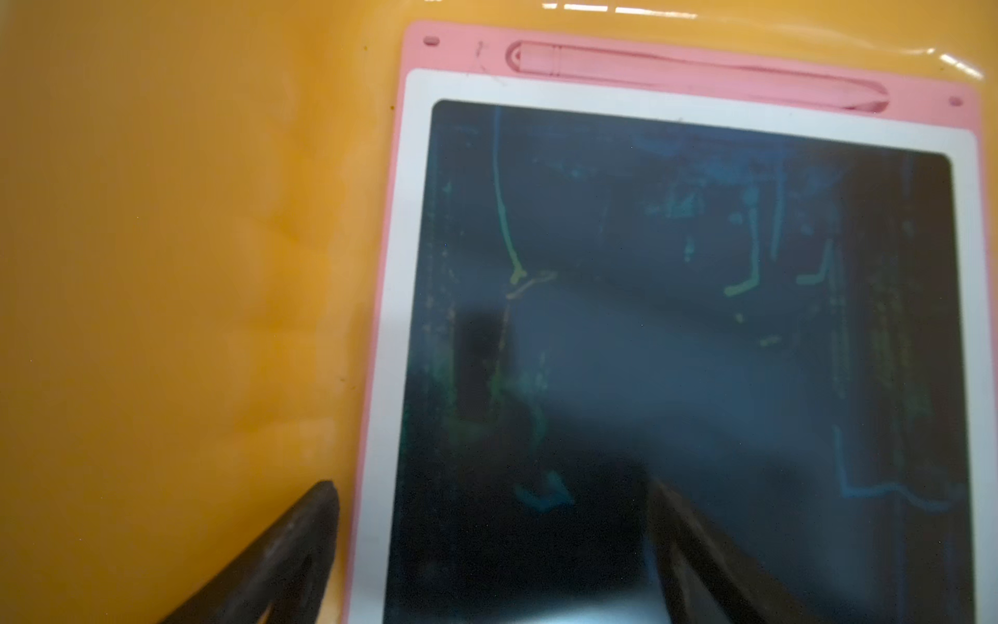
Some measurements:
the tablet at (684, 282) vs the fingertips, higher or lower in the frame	higher
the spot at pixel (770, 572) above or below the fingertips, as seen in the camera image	below
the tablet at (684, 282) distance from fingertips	3 inches
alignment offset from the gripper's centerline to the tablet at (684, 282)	2 inches right, 2 inches up
